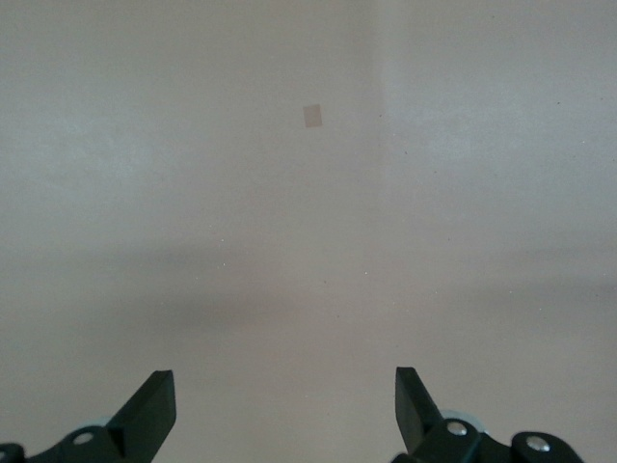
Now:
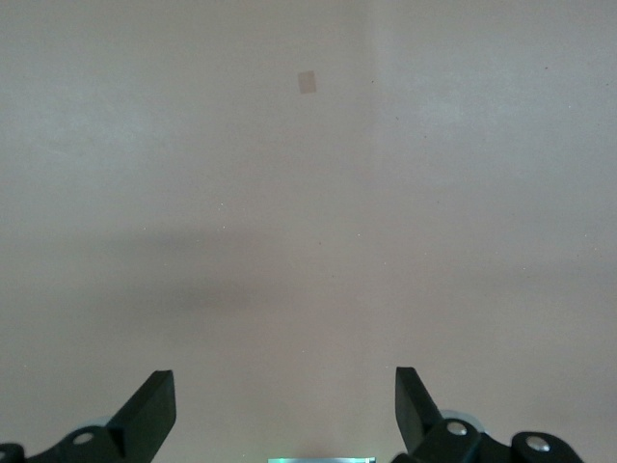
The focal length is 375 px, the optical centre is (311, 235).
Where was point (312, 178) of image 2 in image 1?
[318, 214]
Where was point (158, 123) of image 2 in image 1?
[158, 157]
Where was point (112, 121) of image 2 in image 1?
[110, 154]
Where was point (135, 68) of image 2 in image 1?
[136, 101]
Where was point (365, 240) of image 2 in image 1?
[373, 279]
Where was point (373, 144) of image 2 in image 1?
[381, 179]
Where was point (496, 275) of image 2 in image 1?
[510, 315]
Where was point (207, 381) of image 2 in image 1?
[204, 428]
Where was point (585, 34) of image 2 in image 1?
[597, 69]
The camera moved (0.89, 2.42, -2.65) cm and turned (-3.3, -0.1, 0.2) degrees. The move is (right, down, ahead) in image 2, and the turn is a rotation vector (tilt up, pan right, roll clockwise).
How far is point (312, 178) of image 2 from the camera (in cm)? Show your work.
Match in image 1: (318, 214)
Lens distortion: small
With the camera's turn undone = (318, 214) rotated by (3.3, 0.1, -0.2) degrees = (319, 192)
Parallax in y = 192 - 178 = 14 px
Pixels from centre = 192 - 235 = -43 px
Depth = (focal length * move down - pixels from centre * move ahead) / parallax = (375 * 2.42 - (-43) * (-2.65)) / 14 = (907.5 - 113.95) / 14 = 793.55 / 14 = 56.7 cm
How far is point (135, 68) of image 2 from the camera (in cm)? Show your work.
Match in image 1: (136, 101)
Lens distortion: small
With the camera's turn undone = (136, 101) rotated by (3.3, 0.1, -0.2) degrees = (132, 77)
Parallax in y = 77 - 68 = 9 px, too small to triangulate
Estimated depth ≈ 54.5 cm
